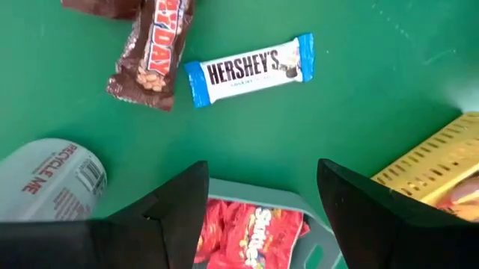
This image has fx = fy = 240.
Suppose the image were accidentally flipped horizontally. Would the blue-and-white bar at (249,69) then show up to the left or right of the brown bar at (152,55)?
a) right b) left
b) left
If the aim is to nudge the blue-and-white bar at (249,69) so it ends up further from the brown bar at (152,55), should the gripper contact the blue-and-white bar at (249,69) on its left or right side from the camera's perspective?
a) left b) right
a) left
